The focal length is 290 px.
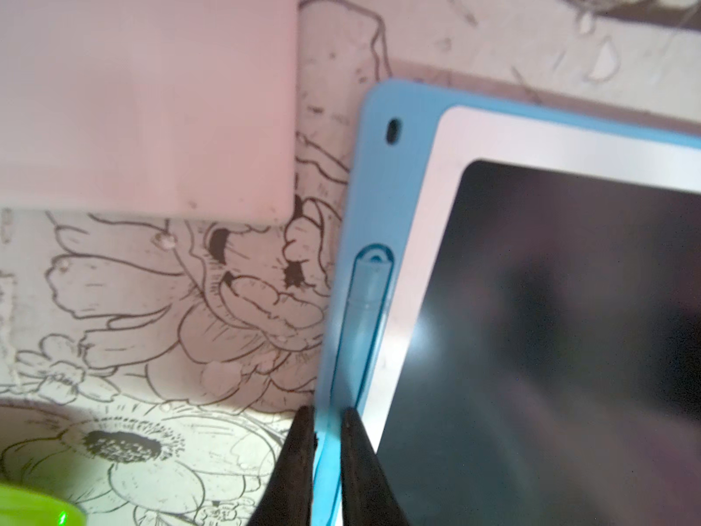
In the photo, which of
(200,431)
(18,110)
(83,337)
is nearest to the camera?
(18,110)

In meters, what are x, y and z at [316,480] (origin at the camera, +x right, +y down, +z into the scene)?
(-0.012, 0.070, 0.102)

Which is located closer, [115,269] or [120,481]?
[115,269]

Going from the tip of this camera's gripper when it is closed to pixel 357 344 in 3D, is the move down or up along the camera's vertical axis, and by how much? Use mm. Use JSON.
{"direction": "up", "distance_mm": 27}

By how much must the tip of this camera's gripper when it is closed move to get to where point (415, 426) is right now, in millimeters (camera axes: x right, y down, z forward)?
(28, 2, 5)

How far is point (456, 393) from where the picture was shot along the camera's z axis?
0.318 feet

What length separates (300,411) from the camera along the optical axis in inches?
3.54

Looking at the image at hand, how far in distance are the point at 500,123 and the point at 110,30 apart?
7.5 cm

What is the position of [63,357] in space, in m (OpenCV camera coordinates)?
(-0.077, 0.024, 0.074)

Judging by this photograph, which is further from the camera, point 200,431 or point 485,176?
point 200,431

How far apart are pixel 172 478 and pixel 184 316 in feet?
0.215

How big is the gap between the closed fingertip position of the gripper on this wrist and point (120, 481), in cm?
7.5

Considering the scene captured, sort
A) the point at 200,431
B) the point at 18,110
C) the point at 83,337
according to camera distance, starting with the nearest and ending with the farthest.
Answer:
the point at 18,110, the point at 83,337, the point at 200,431

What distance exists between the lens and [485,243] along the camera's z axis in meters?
0.075

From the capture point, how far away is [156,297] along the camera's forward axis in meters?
0.071

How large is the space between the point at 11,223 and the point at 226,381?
0.201 feet

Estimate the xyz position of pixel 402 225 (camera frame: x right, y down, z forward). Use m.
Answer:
(0.012, -0.008, 0.070)

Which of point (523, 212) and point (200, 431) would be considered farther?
point (200, 431)

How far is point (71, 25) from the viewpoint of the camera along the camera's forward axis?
47 mm

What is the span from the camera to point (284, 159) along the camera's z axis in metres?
0.062

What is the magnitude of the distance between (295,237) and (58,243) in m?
0.053

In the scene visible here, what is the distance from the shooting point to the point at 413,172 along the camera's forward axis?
65mm

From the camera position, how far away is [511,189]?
0.070 m

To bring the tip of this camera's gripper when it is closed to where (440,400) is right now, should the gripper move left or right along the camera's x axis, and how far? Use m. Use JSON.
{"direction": "right", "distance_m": 0.035}

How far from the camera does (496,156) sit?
0.066 m

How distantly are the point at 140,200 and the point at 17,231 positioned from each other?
0.028 m

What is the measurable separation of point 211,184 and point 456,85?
0.180ft
